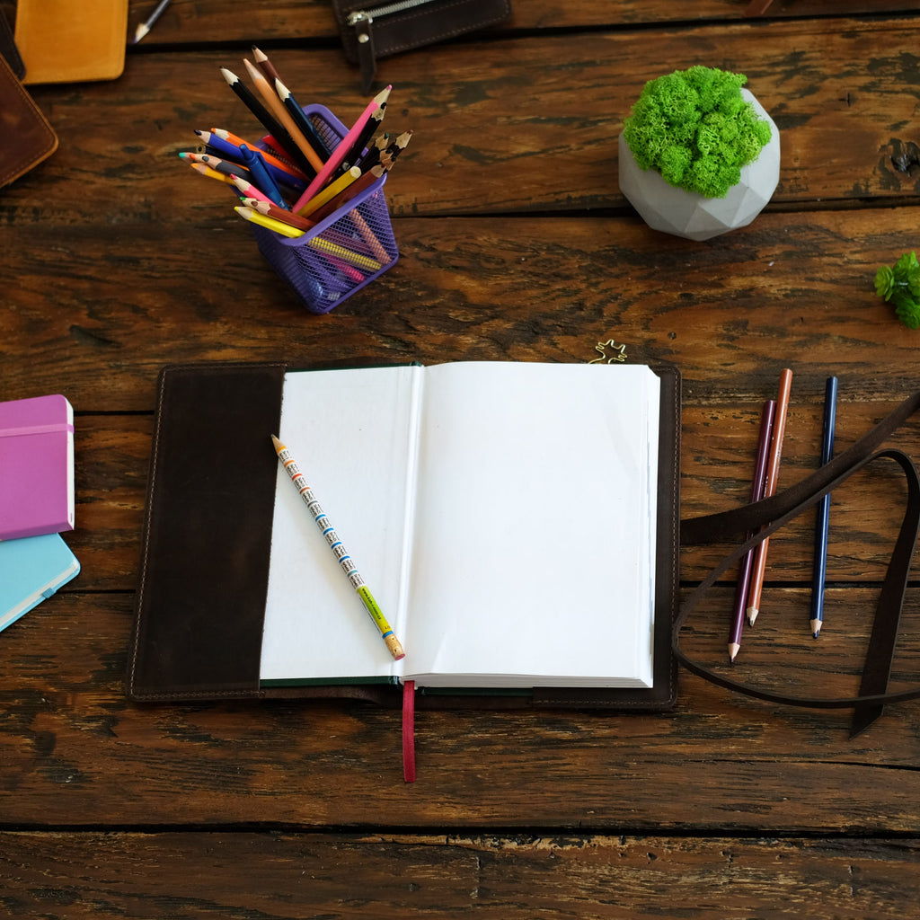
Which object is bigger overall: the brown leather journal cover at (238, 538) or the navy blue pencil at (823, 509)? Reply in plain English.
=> Setting the brown leather journal cover at (238, 538) against the navy blue pencil at (823, 509), the bigger one is the brown leather journal cover.
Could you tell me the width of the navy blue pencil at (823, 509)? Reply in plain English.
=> The navy blue pencil at (823, 509) has a width of 0.3 inches.
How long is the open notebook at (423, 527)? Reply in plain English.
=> The physical length of the open notebook at (423, 527) comes to roughly 12.8 inches.
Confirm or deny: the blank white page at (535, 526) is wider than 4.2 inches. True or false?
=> True.
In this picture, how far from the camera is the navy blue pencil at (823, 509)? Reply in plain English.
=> The camera depth at the navy blue pencil at (823, 509) is 34.4 inches.
